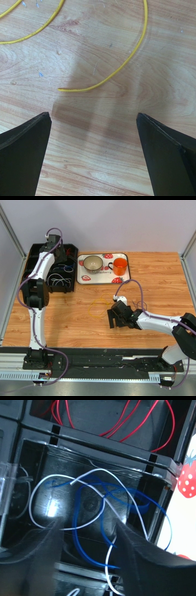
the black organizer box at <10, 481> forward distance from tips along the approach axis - 2.8 centimetres
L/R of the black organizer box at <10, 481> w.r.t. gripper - left
